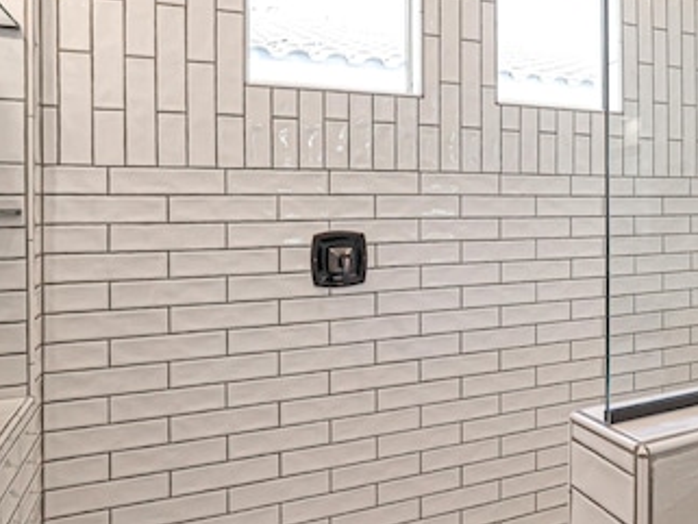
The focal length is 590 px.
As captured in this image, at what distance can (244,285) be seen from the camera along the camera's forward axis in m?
1.76

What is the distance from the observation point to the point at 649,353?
42.1 inches

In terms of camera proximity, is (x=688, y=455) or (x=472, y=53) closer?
(x=688, y=455)

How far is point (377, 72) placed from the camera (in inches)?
72.2

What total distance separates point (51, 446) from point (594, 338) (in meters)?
1.62

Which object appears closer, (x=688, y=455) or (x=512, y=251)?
(x=688, y=455)

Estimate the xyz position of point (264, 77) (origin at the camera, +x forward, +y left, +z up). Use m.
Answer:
(1.75, 0.23, 0.54)

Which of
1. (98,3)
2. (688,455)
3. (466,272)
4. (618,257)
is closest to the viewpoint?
(688,455)

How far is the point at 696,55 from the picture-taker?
5.84 ft

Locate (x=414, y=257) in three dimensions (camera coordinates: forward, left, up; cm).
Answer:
(187, -21, 2)

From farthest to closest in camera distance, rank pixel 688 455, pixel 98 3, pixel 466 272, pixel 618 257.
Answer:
pixel 466 272
pixel 98 3
pixel 618 257
pixel 688 455

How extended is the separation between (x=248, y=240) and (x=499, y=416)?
0.99 meters

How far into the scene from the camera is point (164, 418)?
1752 millimetres

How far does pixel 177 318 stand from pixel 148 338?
81 millimetres

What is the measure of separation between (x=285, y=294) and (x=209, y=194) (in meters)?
0.35

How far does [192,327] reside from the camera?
1.74 meters

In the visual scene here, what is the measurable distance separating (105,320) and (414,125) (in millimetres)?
988

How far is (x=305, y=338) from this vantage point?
1814mm

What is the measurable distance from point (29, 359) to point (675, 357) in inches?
57.3

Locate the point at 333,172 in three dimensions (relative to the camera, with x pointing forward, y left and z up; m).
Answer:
(1.77, 0.03, 0.27)

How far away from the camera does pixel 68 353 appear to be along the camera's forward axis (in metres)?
1.69

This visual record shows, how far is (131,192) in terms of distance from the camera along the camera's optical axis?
5.49ft
